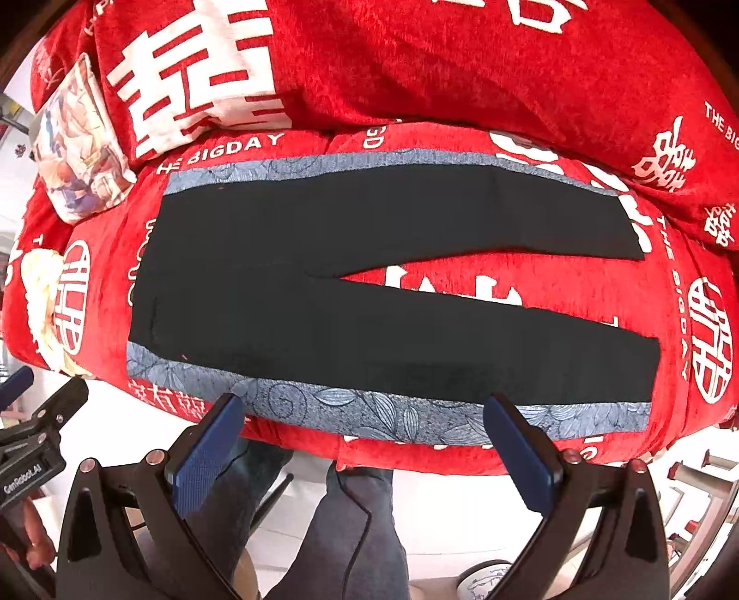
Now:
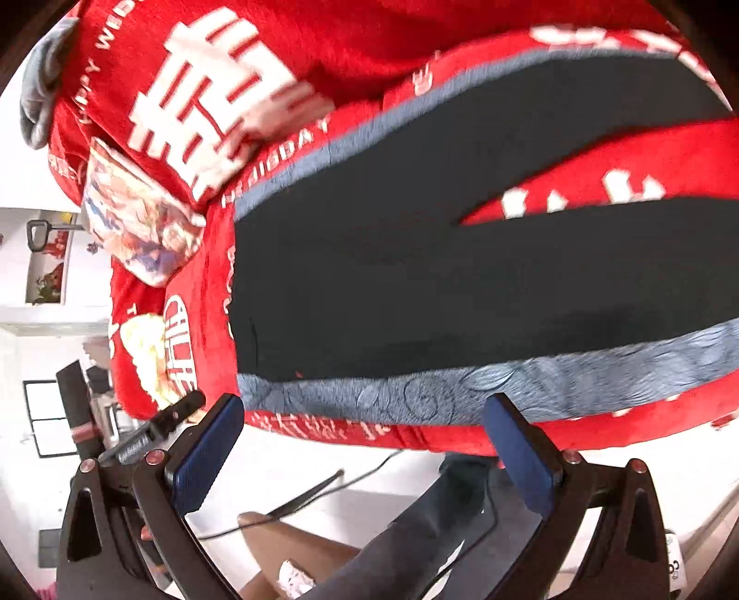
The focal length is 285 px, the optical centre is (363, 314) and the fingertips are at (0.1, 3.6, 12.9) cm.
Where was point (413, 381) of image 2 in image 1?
[277, 386]
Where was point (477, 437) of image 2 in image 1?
[319, 441]
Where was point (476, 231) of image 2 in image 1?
[355, 287]
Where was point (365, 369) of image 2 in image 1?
[240, 367]
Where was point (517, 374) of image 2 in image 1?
[358, 399]
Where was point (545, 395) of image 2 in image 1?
[378, 420]
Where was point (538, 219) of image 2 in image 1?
[408, 294]
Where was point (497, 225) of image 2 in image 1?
[374, 288]
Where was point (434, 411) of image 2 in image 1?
[290, 412]
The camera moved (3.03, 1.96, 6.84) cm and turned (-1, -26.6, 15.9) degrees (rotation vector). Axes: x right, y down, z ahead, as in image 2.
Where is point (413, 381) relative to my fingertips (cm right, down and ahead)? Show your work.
Same point in image 1: (277, 386)
Lens distortion: too large to triangulate
Depth by eye ≈ 26.7 cm
Right of the camera ≈ 4.9 cm
Down from the camera ≈ 6.5 cm
Offset = (right, down, depth) - fingertips = (4.9, 6.5, 26.7) - (0.1, 3.6, 12.9) = (4.8, 2.9, 13.8) cm
Between the fingers? no
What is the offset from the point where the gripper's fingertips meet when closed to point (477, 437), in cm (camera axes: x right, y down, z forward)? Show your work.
Same point in image 1: (319, 441)
Lens distortion: too large to triangulate
Depth by eye ≈ 26.4 cm
Right of the camera ≈ 12.1 cm
Down from the camera ≈ 13.1 cm
Offset = (right, down, depth) - fingertips = (12.1, 13.1, 26.4) - (0.1, 3.6, 12.9) = (12.0, 9.5, 13.5) cm
Between the fingers? no
